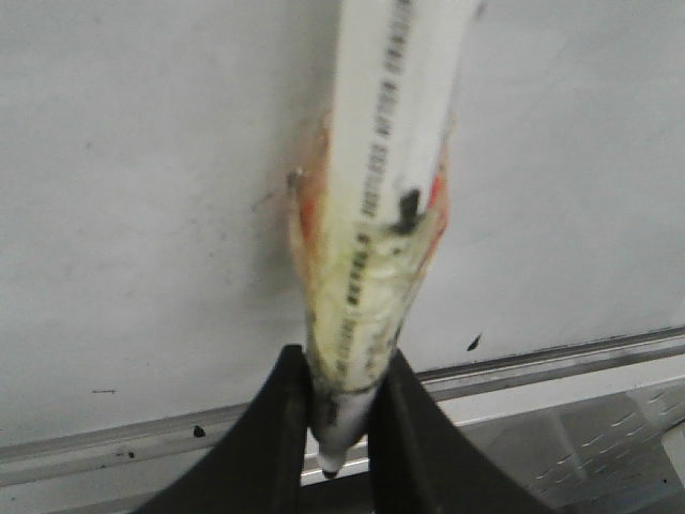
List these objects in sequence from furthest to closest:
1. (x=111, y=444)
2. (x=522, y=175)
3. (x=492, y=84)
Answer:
(x=111, y=444), (x=522, y=175), (x=492, y=84)

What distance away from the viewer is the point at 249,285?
11.8 cm

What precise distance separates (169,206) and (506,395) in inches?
7.61

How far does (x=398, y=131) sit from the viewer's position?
65 millimetres

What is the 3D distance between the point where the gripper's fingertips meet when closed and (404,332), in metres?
0.044

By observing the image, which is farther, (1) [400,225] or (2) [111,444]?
(2) [111,444]

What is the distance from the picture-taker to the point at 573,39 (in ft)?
0.284

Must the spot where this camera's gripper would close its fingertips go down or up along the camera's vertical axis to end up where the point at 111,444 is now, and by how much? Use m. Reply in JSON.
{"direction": "down", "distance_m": 0.031}

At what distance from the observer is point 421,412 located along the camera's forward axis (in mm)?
86

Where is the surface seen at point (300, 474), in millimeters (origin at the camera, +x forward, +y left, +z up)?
(83, 7, -37)

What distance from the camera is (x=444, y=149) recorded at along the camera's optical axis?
0.313 feet

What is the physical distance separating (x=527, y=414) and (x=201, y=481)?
21.0 centimetres

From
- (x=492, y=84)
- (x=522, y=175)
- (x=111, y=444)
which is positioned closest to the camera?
(x=492, y=84)

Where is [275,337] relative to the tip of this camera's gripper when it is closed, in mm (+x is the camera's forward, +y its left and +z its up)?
(24, 18, 6)

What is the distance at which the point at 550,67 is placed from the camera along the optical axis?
9.0 centimetres

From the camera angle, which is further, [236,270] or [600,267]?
[600,267]

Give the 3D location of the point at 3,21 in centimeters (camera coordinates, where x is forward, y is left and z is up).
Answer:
(6.4, 4.1, 2.6)

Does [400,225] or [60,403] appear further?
[60,403]

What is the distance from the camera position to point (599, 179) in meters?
0.119

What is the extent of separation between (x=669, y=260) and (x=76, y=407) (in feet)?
0.577

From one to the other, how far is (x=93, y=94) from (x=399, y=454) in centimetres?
6.7

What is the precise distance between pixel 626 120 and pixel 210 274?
90 millimetres

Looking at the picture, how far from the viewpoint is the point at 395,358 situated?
4.18 inches

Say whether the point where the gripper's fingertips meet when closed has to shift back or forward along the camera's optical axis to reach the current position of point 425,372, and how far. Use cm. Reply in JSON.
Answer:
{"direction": "forward", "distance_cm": 6.8}

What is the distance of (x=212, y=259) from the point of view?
108mm

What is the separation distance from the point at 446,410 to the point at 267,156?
17.5 cm

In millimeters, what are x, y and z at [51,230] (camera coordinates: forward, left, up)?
(92, 50, 1)
